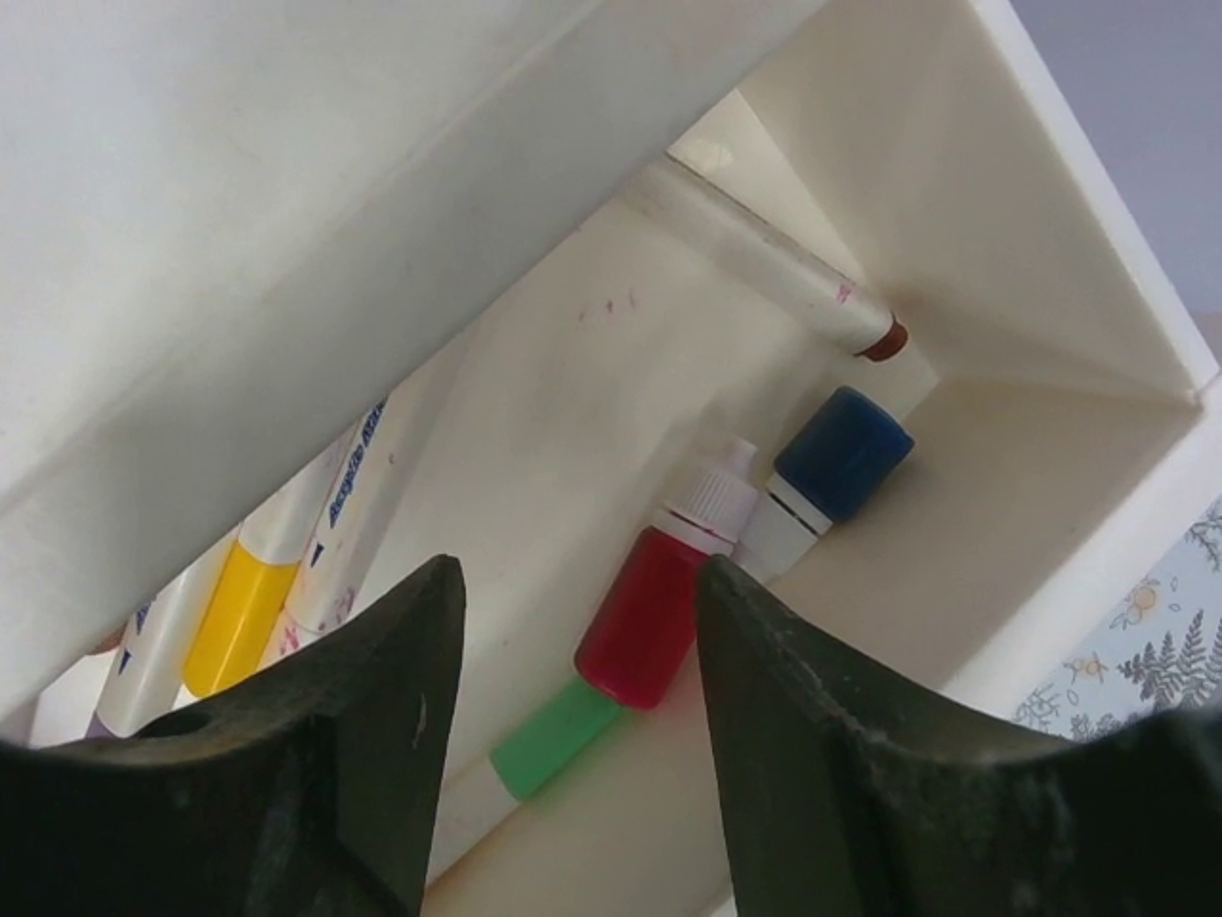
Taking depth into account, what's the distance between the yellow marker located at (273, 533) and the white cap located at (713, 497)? 8.7 cm
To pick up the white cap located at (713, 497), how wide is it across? 1.6 cm
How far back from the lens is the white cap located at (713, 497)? 17.1 cm
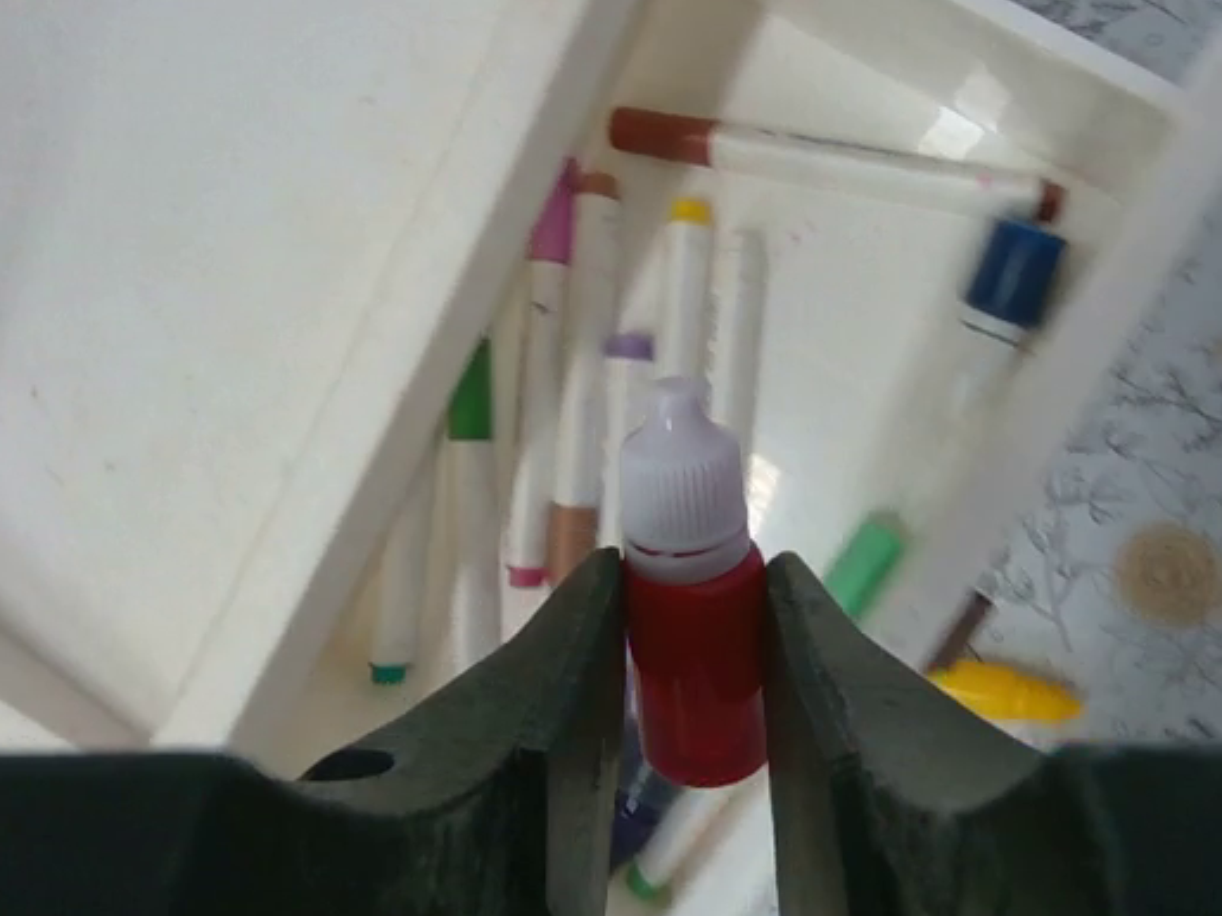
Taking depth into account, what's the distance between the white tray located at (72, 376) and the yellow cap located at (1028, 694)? 33.4 cm
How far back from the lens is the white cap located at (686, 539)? 12.9 cm
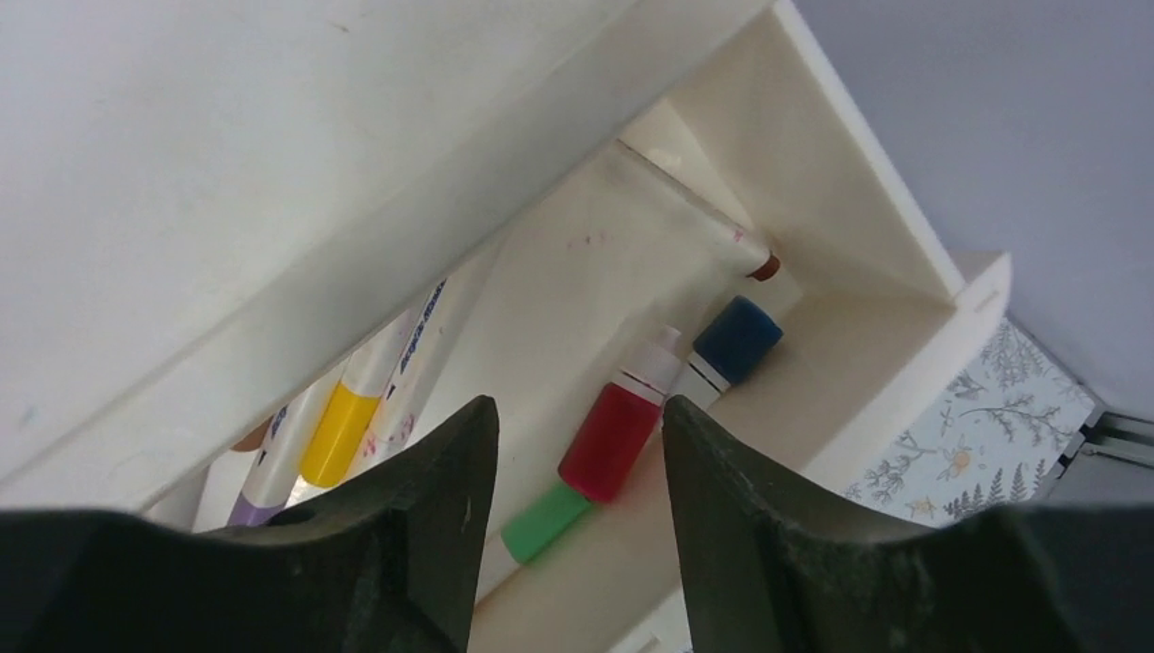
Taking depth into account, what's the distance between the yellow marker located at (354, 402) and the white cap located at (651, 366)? 9.0 cm
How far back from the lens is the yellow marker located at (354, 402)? 17.2 cm
